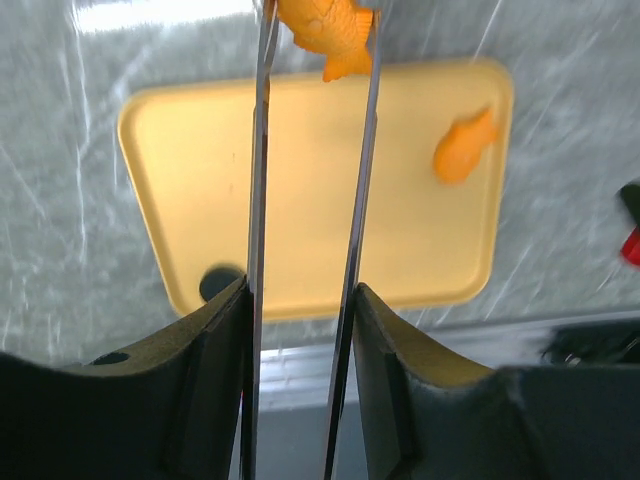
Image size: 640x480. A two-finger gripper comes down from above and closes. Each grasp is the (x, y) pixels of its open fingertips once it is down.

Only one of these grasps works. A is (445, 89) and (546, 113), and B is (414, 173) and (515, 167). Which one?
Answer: B

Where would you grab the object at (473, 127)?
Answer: [[473, 202], [508, 206]]

